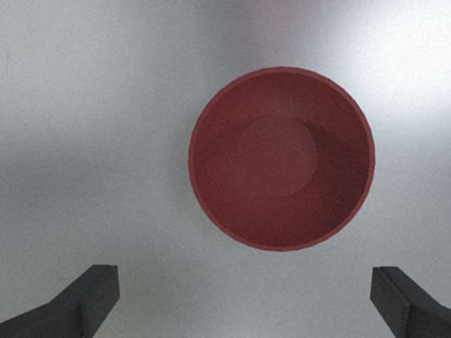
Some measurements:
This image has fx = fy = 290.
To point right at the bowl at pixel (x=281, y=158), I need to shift 1.0 in right and 1.2 in up.
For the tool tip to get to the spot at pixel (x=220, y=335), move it 0.8 in left, 4.3 in down and 3.9 in forward.
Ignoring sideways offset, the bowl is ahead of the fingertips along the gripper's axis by 3.9 in.
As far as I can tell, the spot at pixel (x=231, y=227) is 7.0 in from the camera.
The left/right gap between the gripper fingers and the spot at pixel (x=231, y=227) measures 0.3 in left.
